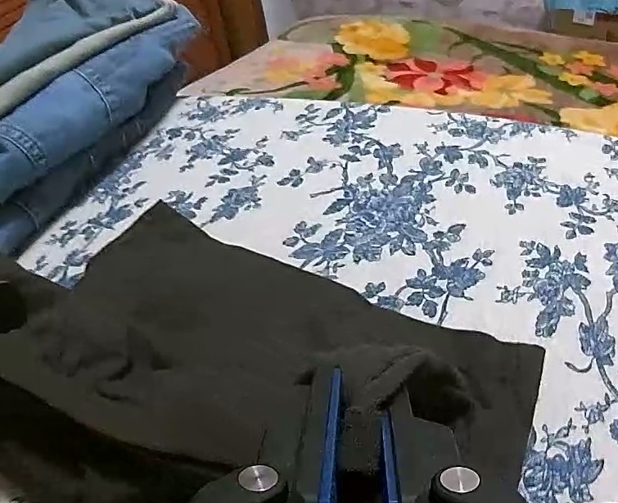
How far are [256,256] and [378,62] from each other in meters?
0.99

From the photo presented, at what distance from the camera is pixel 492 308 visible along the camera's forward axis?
0.713 ft

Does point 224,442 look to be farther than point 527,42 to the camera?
No

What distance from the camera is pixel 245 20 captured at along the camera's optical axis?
1.50m

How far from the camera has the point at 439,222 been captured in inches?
10.51

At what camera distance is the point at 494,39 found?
1.16 m

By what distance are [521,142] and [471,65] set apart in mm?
850

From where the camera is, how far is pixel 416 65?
1.08 m

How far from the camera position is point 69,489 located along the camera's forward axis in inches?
6.57

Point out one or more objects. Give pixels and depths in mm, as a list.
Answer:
- pants (216, 318): 222 mm
- flowered blanket (494, 80): 980 mm

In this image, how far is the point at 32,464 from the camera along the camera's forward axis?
0.17m

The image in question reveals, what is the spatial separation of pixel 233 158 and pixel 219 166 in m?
0.01

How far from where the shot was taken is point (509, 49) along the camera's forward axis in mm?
1105

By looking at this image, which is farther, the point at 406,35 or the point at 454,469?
the point at 406,35

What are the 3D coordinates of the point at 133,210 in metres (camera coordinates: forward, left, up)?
(0.332, 0.118, 0.027)

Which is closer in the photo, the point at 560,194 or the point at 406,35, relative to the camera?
the point at 560,194

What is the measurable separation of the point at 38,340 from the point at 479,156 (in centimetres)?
26.5

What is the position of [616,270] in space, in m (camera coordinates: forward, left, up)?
(0.218, -0.150, -0.009)
